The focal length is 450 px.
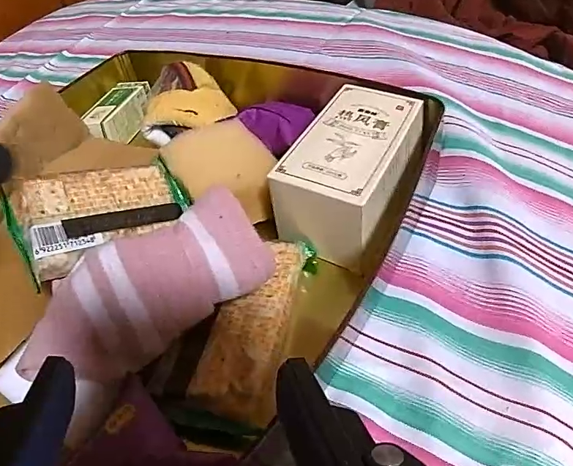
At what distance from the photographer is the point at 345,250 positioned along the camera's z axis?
21.9 cm

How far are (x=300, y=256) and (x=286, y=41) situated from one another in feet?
0.928

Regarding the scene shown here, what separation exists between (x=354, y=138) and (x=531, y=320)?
0.422 ft

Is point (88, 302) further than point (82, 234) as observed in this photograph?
No

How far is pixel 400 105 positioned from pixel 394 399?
0.503 feet

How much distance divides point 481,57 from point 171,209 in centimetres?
32.4

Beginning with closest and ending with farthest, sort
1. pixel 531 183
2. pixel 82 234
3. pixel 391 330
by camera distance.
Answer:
pixel 82 234 → pixel 391 330 → pixel 531 183

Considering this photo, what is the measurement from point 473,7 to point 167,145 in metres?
0.726

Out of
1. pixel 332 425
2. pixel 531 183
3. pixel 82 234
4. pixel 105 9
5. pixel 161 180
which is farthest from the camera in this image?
pixel 105 9

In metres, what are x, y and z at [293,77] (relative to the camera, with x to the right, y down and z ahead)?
(0.008, -0.103, 0.290)

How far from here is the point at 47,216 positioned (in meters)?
0.179

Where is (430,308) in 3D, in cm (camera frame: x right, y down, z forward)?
(7.2, 3.6, 21.2)

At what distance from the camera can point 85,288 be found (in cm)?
16.3

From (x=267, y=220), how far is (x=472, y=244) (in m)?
0.116

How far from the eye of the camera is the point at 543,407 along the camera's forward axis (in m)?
0.170

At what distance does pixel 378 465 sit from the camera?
0.252ft

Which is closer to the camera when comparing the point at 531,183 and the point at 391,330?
the point at 391,330

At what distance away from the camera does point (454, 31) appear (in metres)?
0.411

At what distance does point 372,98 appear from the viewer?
0.815 ft

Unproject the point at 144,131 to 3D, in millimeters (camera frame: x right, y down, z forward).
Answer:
(-93, -69, 286)

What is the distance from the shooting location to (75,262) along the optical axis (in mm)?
177

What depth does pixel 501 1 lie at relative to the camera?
70.9 cm

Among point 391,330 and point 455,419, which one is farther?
point 391,330
